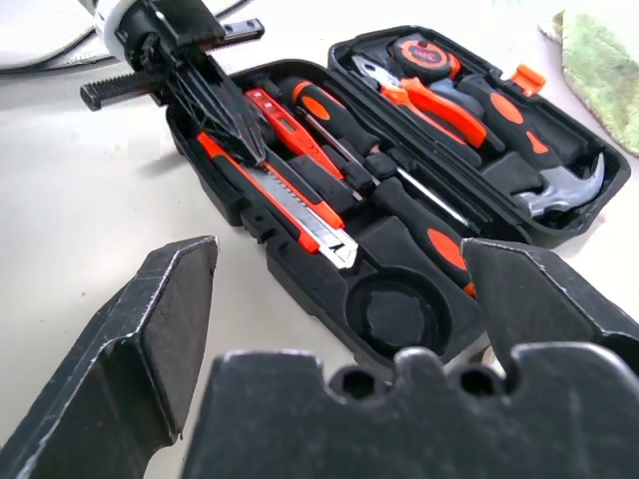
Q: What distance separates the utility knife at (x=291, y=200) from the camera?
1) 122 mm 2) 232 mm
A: 2) 232 mm
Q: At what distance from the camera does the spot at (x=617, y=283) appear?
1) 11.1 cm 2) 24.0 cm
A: 2) 24.0 cm
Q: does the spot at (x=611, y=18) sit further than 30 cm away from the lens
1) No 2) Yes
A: 2) Yes
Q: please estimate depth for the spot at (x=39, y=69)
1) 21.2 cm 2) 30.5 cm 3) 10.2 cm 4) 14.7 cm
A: 2) 30.5 cm
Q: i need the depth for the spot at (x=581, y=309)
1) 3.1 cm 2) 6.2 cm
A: 2) 6.2 cm
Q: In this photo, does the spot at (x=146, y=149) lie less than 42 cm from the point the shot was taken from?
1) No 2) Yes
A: 2) Yes
